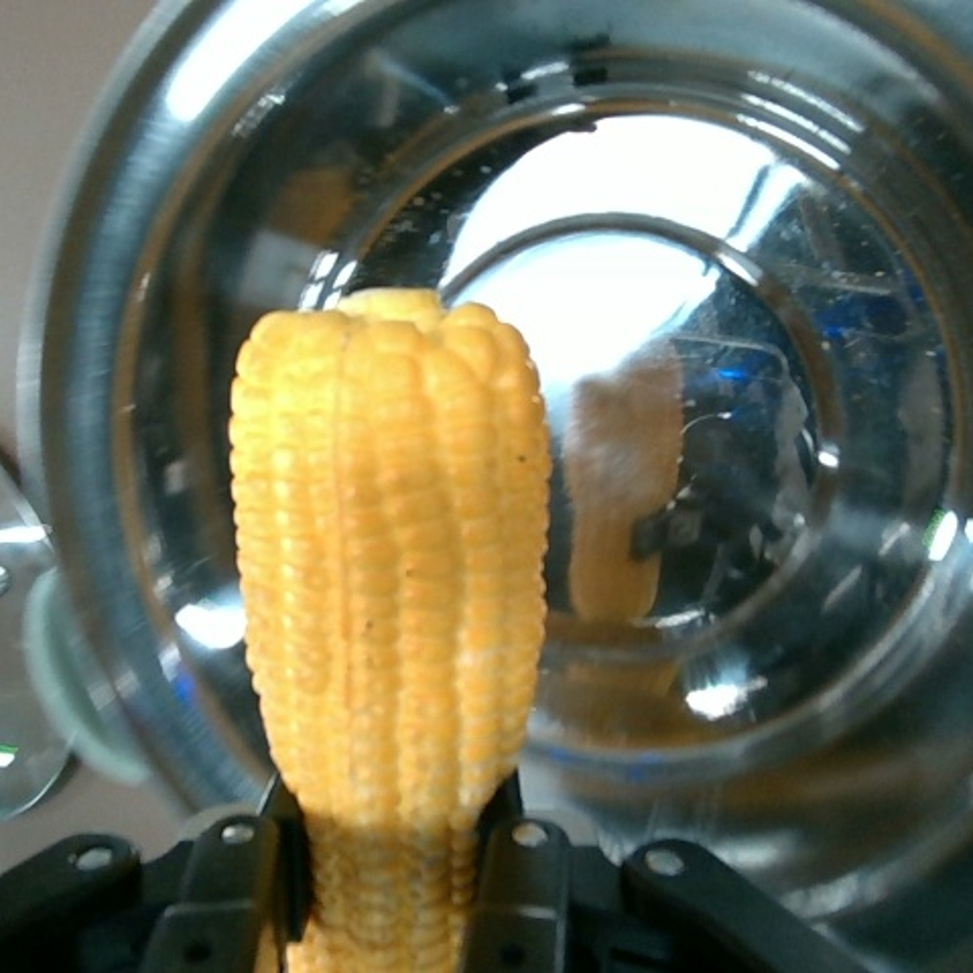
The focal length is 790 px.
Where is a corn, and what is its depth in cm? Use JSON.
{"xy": [388, 437], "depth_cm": 10.5}
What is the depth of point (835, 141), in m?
0.214
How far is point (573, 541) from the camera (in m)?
0.268
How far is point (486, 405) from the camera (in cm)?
11.0
